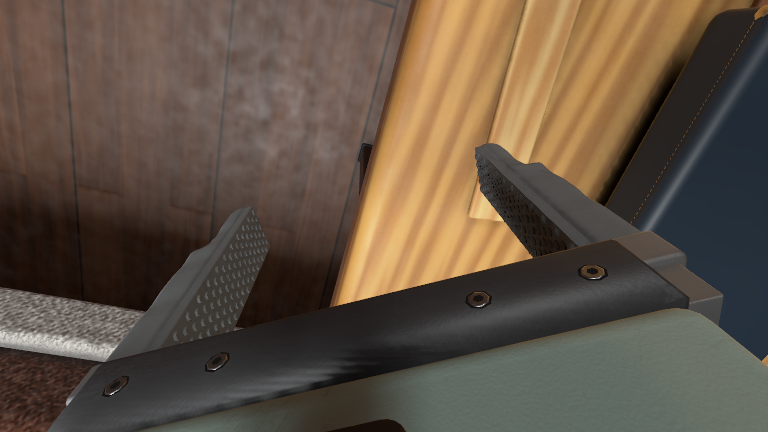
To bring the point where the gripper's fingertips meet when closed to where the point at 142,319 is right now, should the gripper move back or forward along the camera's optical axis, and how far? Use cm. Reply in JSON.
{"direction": "back", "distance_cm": 7.3}

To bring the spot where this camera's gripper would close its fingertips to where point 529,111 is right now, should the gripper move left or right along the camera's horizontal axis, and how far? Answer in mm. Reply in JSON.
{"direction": "right", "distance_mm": 118}

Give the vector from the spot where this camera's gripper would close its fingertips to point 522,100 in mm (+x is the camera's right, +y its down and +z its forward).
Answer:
(112, -78, 95)

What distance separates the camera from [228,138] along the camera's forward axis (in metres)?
1.060

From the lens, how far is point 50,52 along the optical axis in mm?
946

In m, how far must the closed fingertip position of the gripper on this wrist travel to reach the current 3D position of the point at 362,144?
0.912

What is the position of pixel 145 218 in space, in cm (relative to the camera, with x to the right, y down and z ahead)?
(-73.4, 0.8, 115.1)

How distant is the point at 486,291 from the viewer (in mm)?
69

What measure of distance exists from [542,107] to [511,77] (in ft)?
0.113

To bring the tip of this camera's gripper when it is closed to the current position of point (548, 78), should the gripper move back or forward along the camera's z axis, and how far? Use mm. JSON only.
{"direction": "forward", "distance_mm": 89}

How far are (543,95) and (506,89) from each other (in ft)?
0.095

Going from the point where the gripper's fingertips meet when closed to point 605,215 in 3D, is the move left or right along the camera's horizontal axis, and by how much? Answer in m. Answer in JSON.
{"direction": "right", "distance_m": 0.067}

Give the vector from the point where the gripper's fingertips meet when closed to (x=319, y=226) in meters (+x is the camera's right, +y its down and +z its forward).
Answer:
(-0.198, 0.042, 1.007)

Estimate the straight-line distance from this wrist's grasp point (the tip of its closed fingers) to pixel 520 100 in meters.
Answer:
0.165

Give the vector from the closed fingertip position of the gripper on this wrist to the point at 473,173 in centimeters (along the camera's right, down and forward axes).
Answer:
(8.3, -2.7, 12.6)

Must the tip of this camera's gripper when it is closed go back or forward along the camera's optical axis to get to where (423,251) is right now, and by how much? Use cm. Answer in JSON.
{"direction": "forward", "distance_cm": 15.6}

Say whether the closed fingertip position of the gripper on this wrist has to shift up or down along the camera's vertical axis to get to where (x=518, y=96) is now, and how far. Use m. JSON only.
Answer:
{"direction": "up", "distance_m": 0.081}

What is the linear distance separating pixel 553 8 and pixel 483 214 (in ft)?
0.516

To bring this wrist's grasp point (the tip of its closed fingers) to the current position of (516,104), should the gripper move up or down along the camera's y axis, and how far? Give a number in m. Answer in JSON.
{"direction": "up", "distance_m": 0.075}

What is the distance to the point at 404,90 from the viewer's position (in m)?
0.284
